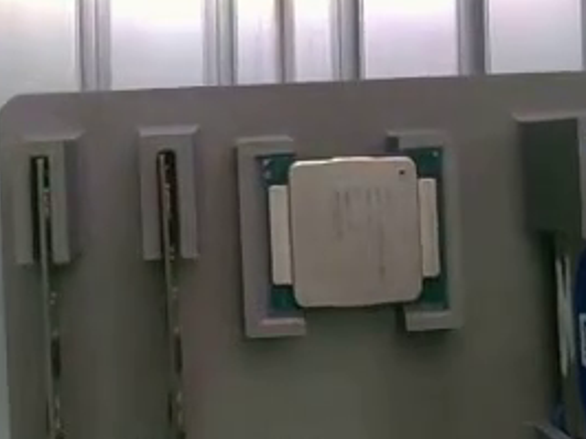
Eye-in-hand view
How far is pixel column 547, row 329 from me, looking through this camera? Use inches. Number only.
11.0
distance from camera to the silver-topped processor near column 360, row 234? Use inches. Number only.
10.1
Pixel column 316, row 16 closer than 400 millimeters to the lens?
Yes
